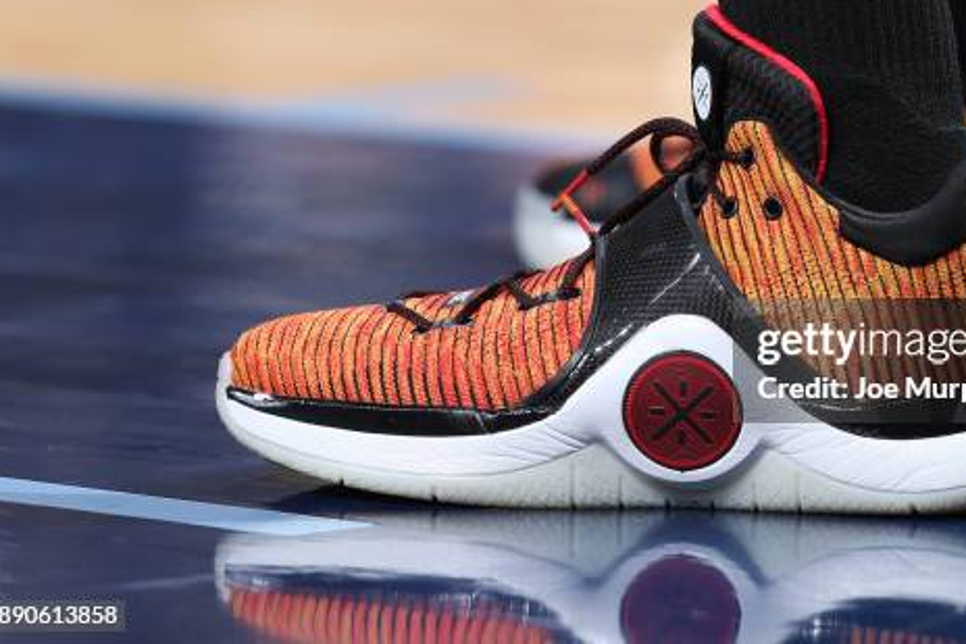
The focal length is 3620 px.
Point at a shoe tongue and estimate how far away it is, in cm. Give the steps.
Location: (754, 92)
Opposite edges: (694, 38), (825, 155)
Size in the image = sqrt((825 - 694)^2 + (155 - 38)^2) = 176 px
True size ≈ 6.6 cm
Distance from the camera = focal length * true size / size in the image = 3620 * 6.6 / 176 = 135.8 cm
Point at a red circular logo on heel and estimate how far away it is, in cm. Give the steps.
Location: (681, 411)
Opposite edges: (636, 374), (729, 449)
Size in the image = sqrt((729 - 636)^2 + (449 - 374)^2) = 119 px
True size ≈ 4.4 cm
Distance from the camera = focal length * true size / size in the image = 3620 * 4.4 / 119 = 133.8 cm
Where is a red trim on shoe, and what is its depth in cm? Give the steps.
Location: (785, 67)
Opposite edges: (715, 5), (829, 144)
Size in the image = sqrt((829 - 715)^2 + (144 - 5)^2) = 180 px
True size ≈ 6.8 cm
Distance from the camera = focal length * true size / size in the image = 3620 * 6.8 / 180 = 136.8 cm
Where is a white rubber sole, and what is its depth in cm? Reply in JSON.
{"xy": [636, 478], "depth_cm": 134.5}
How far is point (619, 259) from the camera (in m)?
1.360
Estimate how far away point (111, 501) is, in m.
1.325
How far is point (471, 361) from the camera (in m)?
1.362
